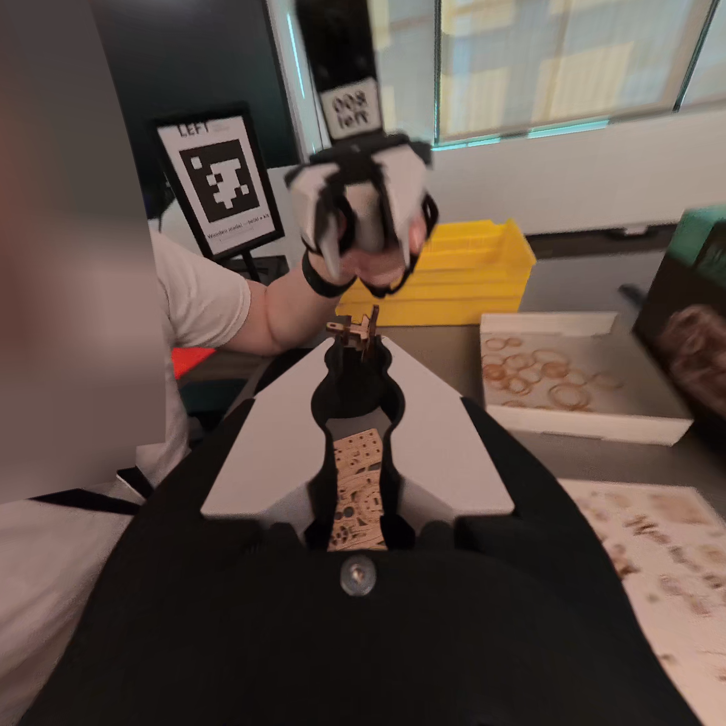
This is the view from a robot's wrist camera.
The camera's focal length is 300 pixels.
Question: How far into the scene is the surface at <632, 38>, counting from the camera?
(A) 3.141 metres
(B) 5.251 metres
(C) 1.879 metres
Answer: C

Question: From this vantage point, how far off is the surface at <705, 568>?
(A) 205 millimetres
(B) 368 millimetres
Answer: A

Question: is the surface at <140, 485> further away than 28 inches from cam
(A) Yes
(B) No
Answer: B

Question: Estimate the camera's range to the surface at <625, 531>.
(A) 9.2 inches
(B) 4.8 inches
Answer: A

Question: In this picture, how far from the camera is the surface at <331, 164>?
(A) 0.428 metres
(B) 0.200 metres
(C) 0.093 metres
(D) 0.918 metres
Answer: B

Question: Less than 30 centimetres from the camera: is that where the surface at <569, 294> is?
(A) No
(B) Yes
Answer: A

